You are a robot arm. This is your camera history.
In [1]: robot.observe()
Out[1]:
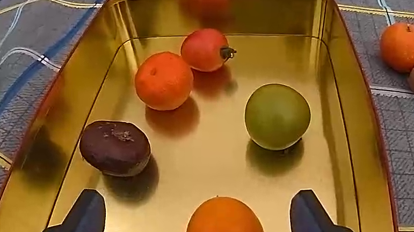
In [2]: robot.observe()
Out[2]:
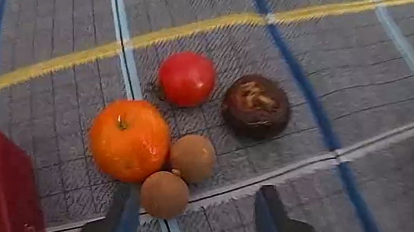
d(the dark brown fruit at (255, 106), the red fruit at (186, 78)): 0.039m
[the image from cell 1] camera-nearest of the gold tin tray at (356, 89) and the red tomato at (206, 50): the gold tin tray
